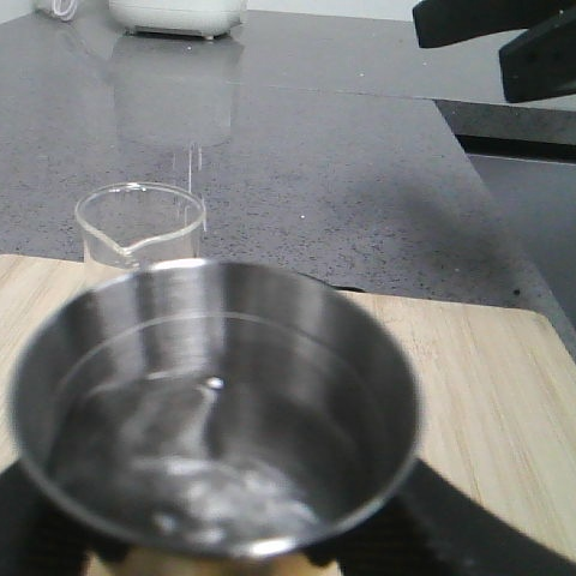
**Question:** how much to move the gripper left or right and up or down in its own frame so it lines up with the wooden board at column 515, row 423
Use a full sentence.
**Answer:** It's 11.2 centimetres right and 6.3 centimetres down in the gripper's frame.

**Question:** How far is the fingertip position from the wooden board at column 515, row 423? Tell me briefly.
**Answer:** I'd put it at 15.8 centimetres.

